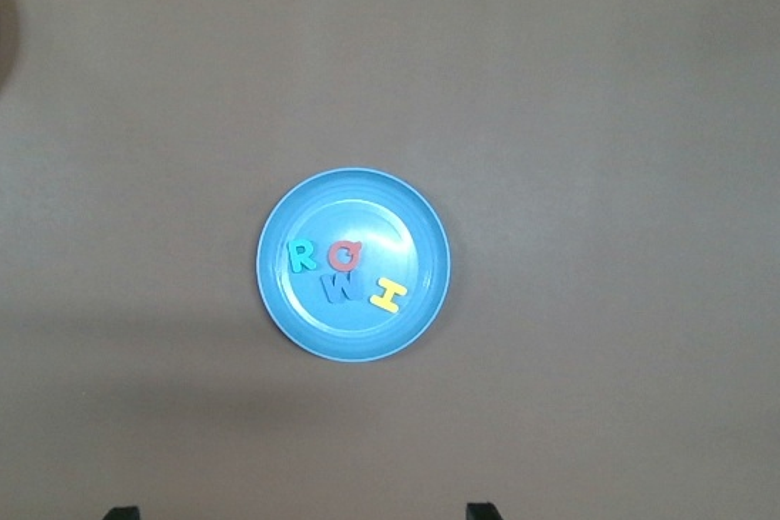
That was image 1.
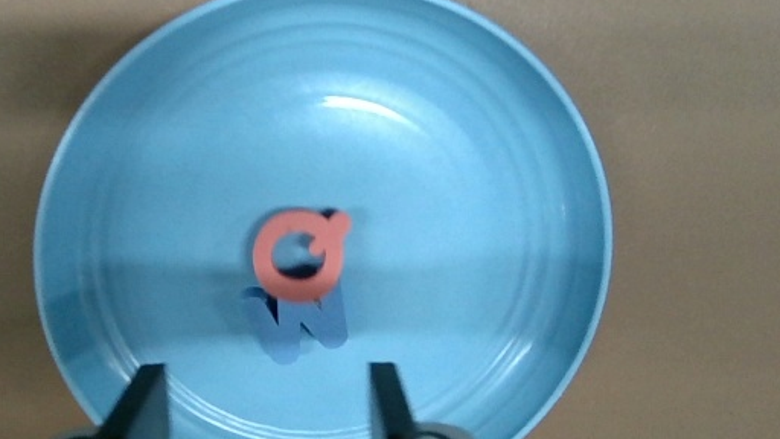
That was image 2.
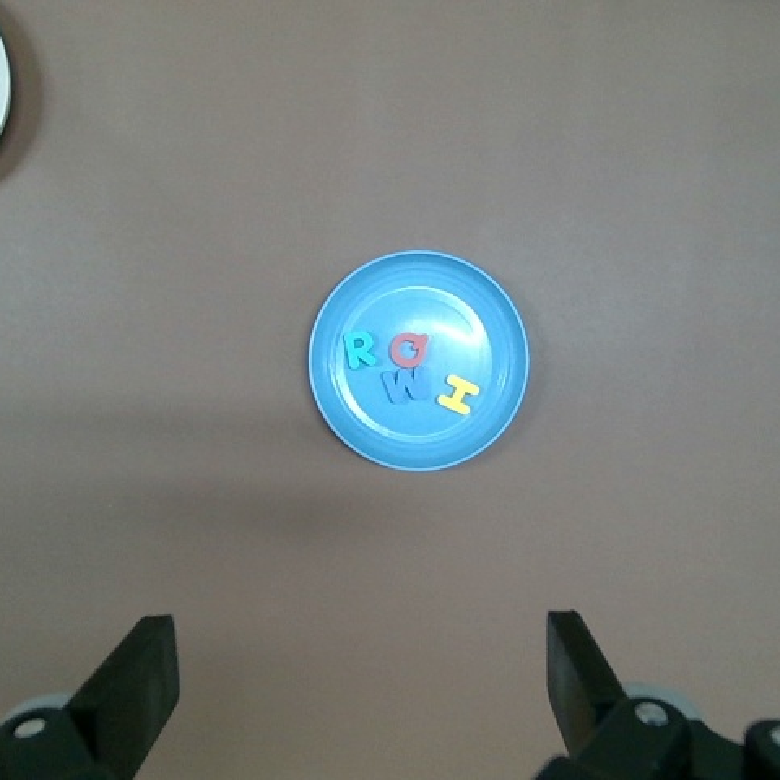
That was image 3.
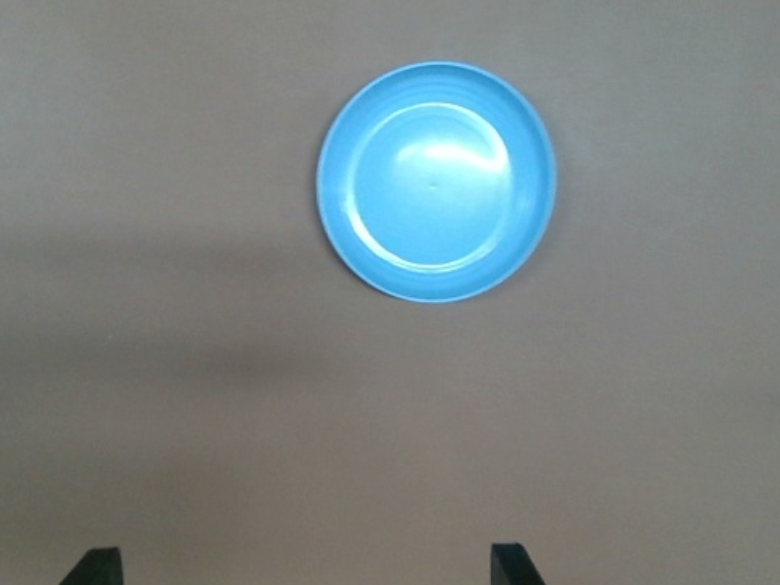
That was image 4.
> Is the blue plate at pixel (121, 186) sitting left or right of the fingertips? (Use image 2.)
Left
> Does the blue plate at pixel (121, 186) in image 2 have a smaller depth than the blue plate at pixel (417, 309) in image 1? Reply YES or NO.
YES
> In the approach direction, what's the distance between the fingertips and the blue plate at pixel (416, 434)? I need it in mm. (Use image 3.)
419 mm
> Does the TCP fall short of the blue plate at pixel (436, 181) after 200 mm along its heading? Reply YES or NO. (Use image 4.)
YES
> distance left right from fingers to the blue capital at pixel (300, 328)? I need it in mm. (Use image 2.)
9 mm to the right
